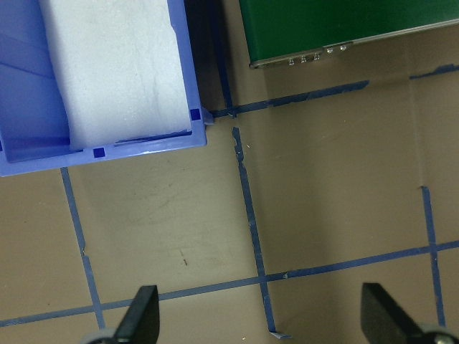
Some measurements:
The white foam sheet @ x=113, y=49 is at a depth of 403 millimetres.
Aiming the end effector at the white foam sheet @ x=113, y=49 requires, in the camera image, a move up.
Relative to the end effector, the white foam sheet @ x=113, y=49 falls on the left.
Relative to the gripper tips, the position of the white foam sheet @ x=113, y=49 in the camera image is higher.
